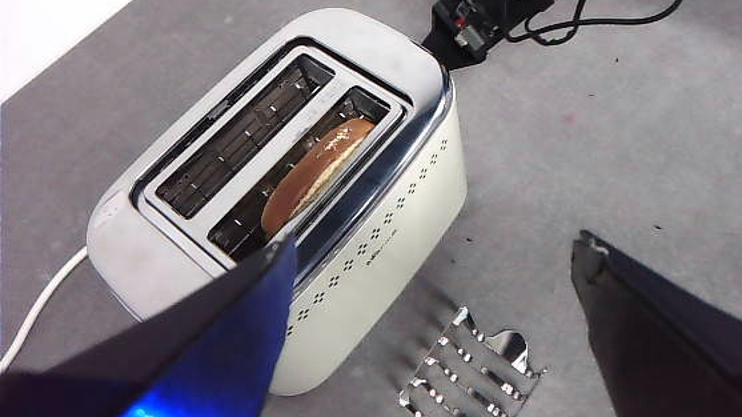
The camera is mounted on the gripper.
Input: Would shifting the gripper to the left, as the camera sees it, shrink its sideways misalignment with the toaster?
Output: yes
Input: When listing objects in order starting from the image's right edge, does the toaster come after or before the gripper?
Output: after
